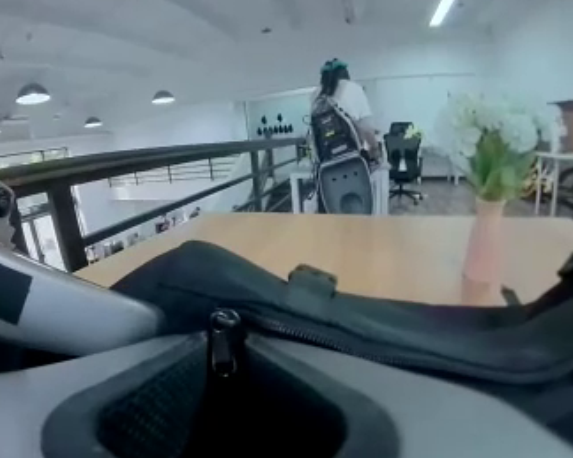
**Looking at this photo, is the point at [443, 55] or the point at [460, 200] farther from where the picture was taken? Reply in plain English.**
The point at [443, 55] lies farther out.

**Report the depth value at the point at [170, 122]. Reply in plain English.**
Approximately 5.59 m.

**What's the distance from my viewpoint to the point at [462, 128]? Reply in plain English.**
Around 0.31 m.

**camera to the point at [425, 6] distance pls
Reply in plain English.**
Depth: 3.98 m.

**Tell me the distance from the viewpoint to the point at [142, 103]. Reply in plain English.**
About 5.27 m from the camera.

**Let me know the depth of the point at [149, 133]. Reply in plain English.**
About 5.45 m from the camera.

